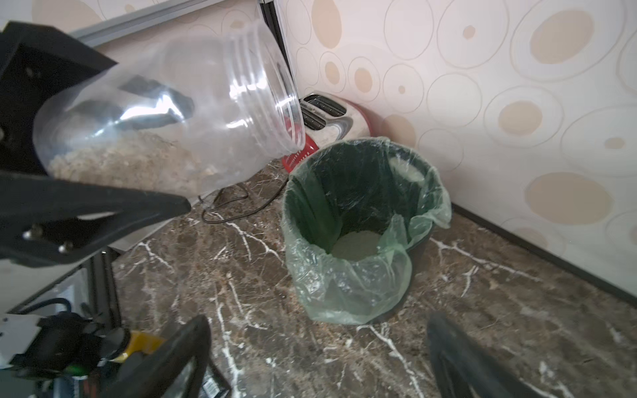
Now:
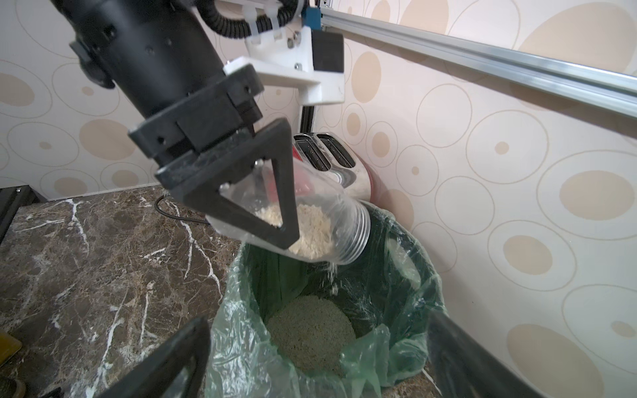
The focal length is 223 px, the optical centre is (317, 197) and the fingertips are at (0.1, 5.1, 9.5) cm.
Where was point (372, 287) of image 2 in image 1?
[393, 202]
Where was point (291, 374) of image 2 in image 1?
[345, 264]
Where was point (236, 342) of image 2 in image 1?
[305, 262]
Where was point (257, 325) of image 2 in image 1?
[314, 248]
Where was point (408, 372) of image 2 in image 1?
[421, 234]
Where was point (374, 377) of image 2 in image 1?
[399, 246]
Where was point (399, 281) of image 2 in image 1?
[409, 186]
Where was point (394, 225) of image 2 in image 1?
[390, 145]
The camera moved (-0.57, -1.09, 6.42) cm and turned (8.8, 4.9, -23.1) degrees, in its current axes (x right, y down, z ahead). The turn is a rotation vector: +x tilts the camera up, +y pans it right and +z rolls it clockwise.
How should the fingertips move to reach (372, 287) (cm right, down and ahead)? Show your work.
Same point in image 1: (393, 202)
Lens distortion: small, but non-square pixels can throw off triangulation
Depth ≈ 33.1 cm
Right of the camera ≈ 8.1 cm
Down from the camera ≈ 12.4 cm
From the fingertips = (right, down, depth) − fingertips = (8.1, 12.4, 33.1) − (0.1, 5.1, 9.5) = (8.0, 7.3, 23.6) cm
Is that point where the fingertips would close? no
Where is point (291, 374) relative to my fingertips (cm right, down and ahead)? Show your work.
Same point in image 1: (345, 264)
Lens distortion: small
With the camera's turn undone = (345, 264) rotated by (-8.8, -4.9, 23.1) degrees = (290, 305)
Disparity in y = 305 − 374 = -69 px
Pixels from centre = 305 − 197 = 108 px
Depth = (focal length × move down − pixels from centre × move ahead) / disparity = (223 × (-1.09) − 108 × 6.42) / (-69) = (-243.07 − 693.36) / (-69) = -936.43 / (-69) = 13.6 cm
Right of the camera ≈ -1.6 cm
Down from the camera ≈ 10.1 cm
From the fingertips = (right, down, depth) − fingertips = (-1.6, 10.1, 13.6) − (0.1, 5.1, 9.5) = (-1.7, 5.0, 4.1) cm
Is that point where the fingertips would close? no
